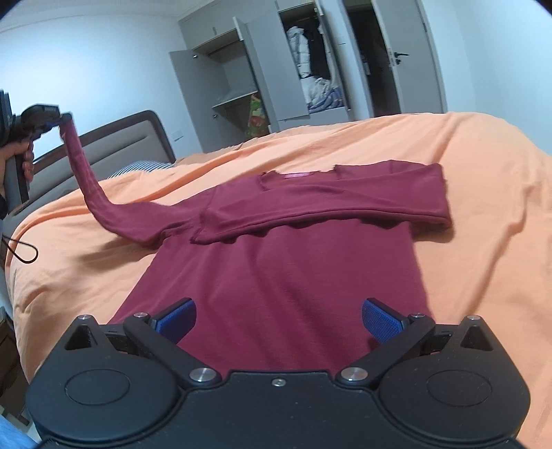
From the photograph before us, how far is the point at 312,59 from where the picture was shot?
236.5 centimetres

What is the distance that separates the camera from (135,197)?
78.6 centimetres

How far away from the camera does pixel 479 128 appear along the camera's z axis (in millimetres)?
444

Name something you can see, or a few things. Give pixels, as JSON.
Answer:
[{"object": "multicoloured red-green-yellow bag", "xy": [256, 115]}]

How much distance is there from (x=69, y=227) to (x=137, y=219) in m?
0.37

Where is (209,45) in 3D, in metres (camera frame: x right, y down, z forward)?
(-0.903, -2.445, 2.491)

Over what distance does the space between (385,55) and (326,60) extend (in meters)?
1.85

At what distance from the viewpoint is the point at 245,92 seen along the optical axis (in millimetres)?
2891

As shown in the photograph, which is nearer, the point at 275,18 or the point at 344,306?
the point at 344,306

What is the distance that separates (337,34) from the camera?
2020 millimetres

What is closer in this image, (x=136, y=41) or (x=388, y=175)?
(x=388, y=175)

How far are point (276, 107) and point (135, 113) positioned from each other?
157.1 centimetres

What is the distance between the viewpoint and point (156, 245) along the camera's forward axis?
415 millimetres

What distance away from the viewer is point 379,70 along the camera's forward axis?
3.38 metres

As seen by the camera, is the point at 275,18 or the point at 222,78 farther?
the point at 222,78

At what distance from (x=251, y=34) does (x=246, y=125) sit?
1395 mm

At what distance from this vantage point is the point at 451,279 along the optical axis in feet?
0.61

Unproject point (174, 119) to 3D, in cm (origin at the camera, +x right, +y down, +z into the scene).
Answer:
(-115.3, -127.4, 239.3)
